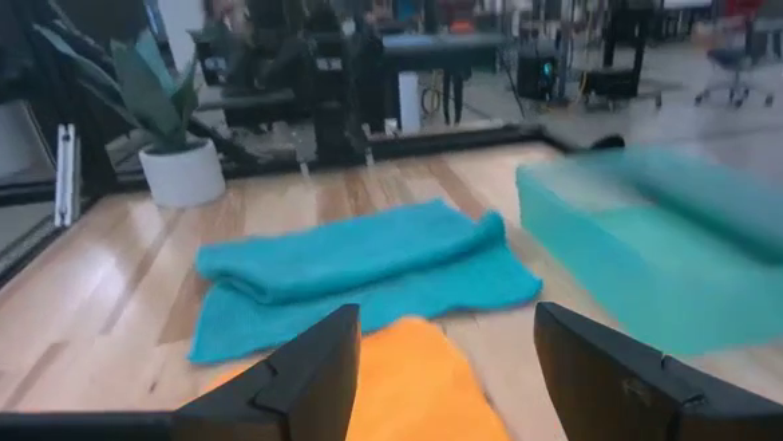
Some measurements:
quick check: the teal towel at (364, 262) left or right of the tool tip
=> left
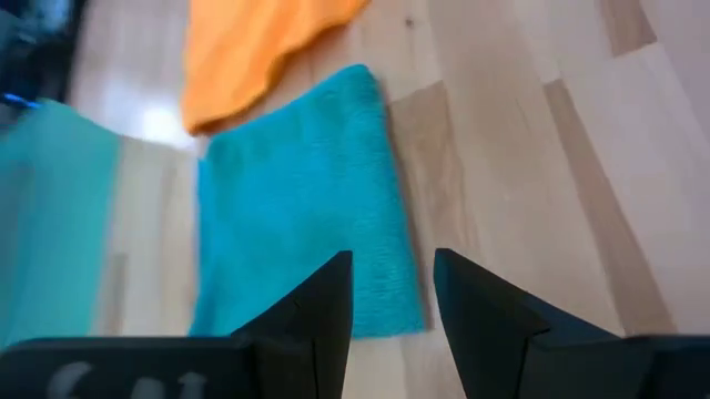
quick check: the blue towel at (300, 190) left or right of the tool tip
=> left
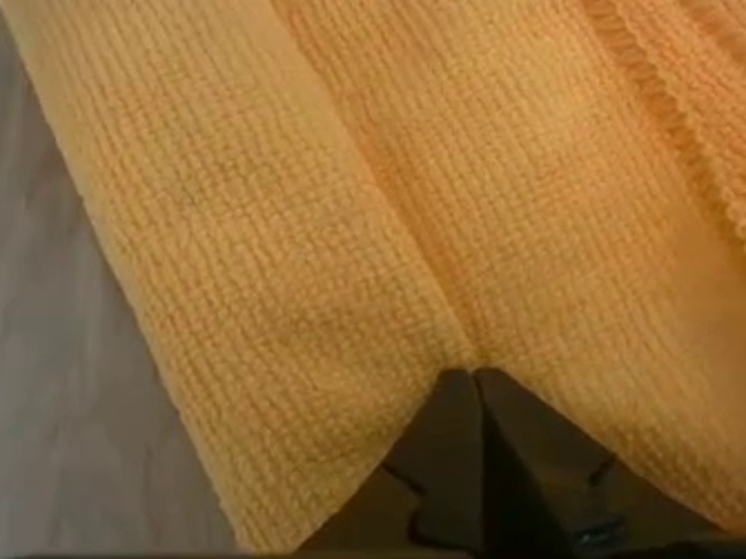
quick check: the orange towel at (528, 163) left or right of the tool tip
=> right
